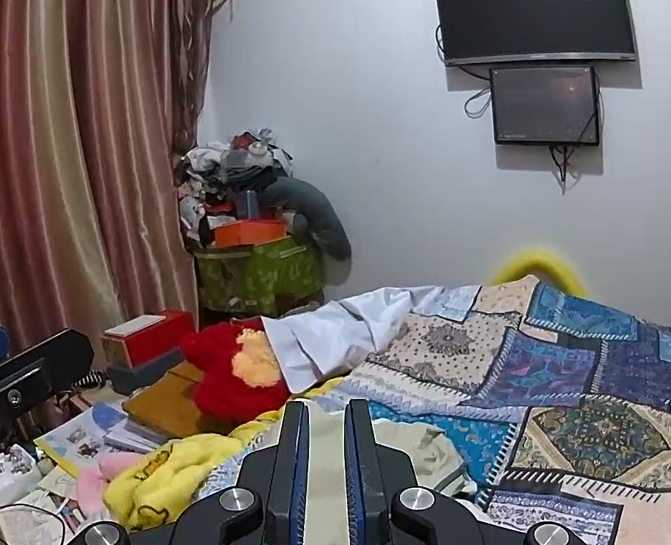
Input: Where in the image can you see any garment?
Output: (323, 531)
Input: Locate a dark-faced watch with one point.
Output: I don't see the dark-faced watch anywhere in the frame.
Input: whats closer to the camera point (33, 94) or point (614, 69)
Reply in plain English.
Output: Comparing point (33, 94) and point (614, 69), the smaller distance from the camera belongs to point (614, 69).
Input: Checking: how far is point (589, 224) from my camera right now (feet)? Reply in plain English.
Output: Relative to the camera, point (589, 224) sits at a depth of 4.8 feet.
